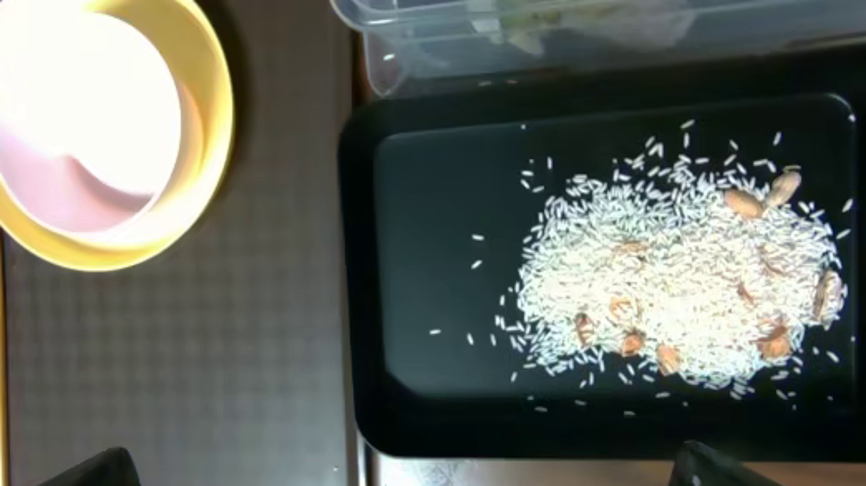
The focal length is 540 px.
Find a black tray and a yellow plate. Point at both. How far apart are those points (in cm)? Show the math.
Black tray: pixel (437, 151), depth ≈ 30.6 cm
Yellow plate: pixel (201, 58), depth ≈ 31.3 cm
Gap across the image ≈ 14.9 cm
Depth gap = 31.3 - 30.6 = 0.7 cm
Distance = √(gap across the image² + depth gap²) = √(14.9² + 0.7²) = 14.9 cm
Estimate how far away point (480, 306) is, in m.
0.308
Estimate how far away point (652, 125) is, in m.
0.284
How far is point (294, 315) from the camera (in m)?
0.329
